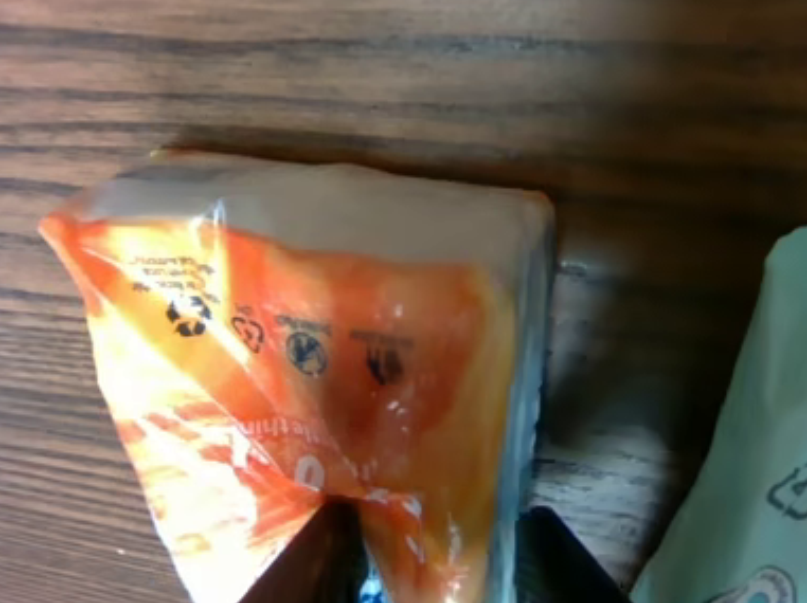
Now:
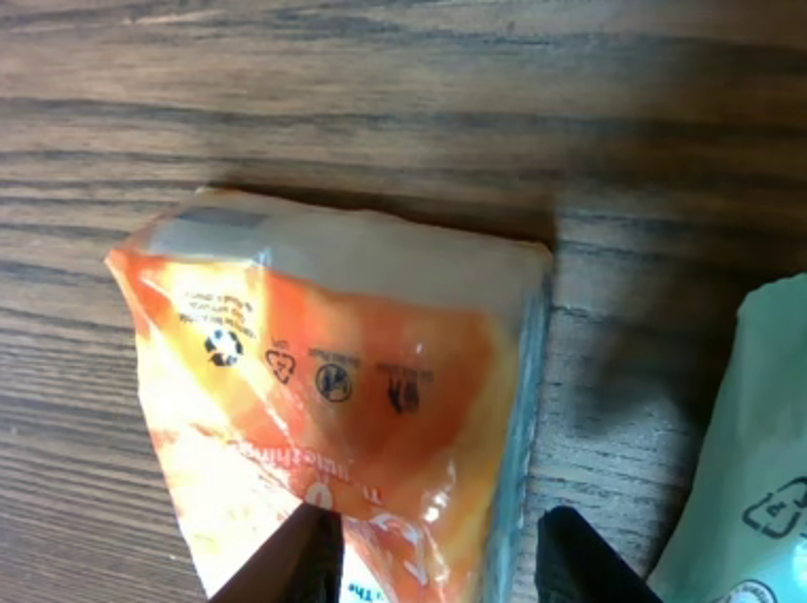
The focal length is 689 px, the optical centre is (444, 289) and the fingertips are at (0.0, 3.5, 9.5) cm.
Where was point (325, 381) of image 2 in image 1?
[296, 352]
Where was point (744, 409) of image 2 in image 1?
[771, 373]
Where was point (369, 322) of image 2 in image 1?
[339, 284]
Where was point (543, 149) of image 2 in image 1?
[539, 79]
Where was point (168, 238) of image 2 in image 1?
[113, 200]
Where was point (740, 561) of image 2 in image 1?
[760, 546]
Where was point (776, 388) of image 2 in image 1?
[805, 349]
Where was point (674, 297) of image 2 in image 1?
[691, 252]
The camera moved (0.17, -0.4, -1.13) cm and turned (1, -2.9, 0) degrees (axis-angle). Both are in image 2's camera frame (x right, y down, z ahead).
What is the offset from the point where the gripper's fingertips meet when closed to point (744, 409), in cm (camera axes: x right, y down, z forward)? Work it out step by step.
Match in image 1: (771, 373)
Lens distortion: small
Corrected for the turn = (771, 373) rotated by (-1, 2.9, 0) degrees = (816, 388)
Shift in x = 816 − 744 = 72 px
Pixels from centre = 816 − 444 = 372 px
Depth = (focal length × move right − pixels from centre × move ahead) / shift = (689 × 0.17 − 372 × (-1.13)) / 72 = (117.13 − (-420.36)) / 72 = 537.49 / 72 = 7.5 cm
Right of the camera = (x − centre x) × depth / focal length = (744 − 444) × 7.5 / 689 = 3.3 cm
Down from the camera = (y − centre y) × depth / focal length = (409 − 289) × 7.5 / 689 = 1.3 cm
Offset = (right, down, depth) − fingertips = (3.3, 1.3, 7.5) − (0.0, 3.5, 9.5) = (3.3, -2.2, -2.0) cm
Is that point where the fingertips would close? no
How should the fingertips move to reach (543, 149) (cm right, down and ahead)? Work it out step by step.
Match in image 1: (539, 79)
Lens distortion: small
Corrected for the turn = (539, 79) rotated by (-1, 2.9, 0) degrees = (574, 90)
Shift in y = 90 − 149 = -59 px
Pixels from centre = 90 − 289 = -199 px
Depth = (focal length × move down − pixels from centre × move ahead) / shift = (689 × (-0.4) − (-199) × (-1.13)) / (-59) = (-275.6 − 224.87) / (-59) = -500.47 / (-59) = 8.5 cm
Right of the camera = (x − centre x) × depth / focal length = (543 − 444) × 8.5 / 689 = 1.2 cm
Down from the camera = (y − centre y) × depth / focal length = (149 − 289) × 8.5 / 689 = -1.7 cm
Offset = (right, down, depth) − fingertips = (1.2, -1.7, 8.5) − (0.0, 3.5, 9.5) = (1.2, -5.2, -1.0) cm
Is that point where the fingertips would close? no
